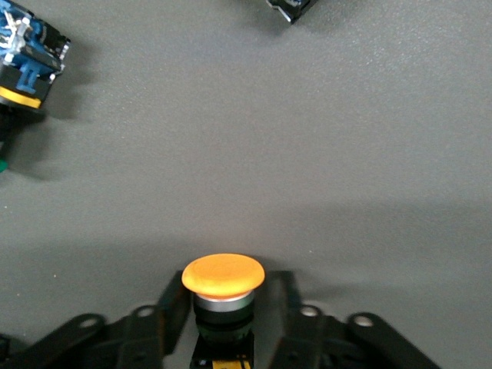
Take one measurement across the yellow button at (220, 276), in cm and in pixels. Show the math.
Physical size ≈ 3.8 cm
Edges: (182, 276), (264, 276)
Size in the image = 264 - 182 = 82 px
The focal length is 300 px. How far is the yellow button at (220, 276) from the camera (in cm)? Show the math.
Distance = focal length · physical size / size in the image = 300 · 3.8 / 82 = 13.9 cm
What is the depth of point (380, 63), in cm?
14.8
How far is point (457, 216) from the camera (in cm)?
15.7
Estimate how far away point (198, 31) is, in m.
0.147
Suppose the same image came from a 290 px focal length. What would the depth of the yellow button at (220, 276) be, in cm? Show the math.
Distance = focal length · physical size / size in the image = 290 · 3.8 / 82 = 13.4 cm
